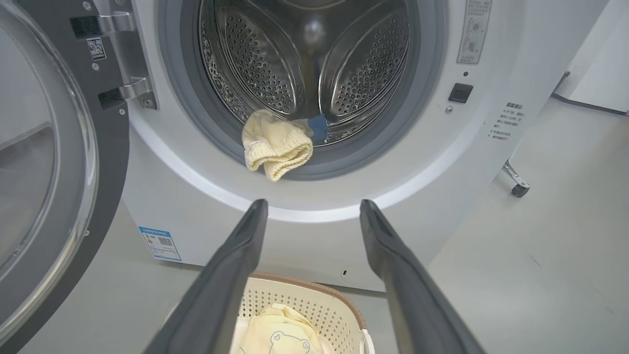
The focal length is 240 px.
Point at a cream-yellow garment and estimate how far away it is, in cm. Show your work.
Position in the image: (280, 333)
Opposite edges: (246, 328), (315, 328)
Size in the image = 315 - 246 = 69 px
Physical size ≈ 12.3 cm
Depth = focal length * physical size / size in the image = 240 * 12.3 / 69 = 42.8 cm
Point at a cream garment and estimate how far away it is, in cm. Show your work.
Position in the image: (276, 138)
Opposite edges: (242, 138), (311, 155)
Size in the image = sqrt((311 - 242)^2 + (155 - 138)^2) = 71 px
Physical size ≈ 10.6 cm
Depth = focal length * physical size / size in the image = 240 * 10.6 / 71 = 35.8 cm
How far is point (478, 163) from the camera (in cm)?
31.8
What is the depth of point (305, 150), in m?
0.351
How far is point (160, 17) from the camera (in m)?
0.258
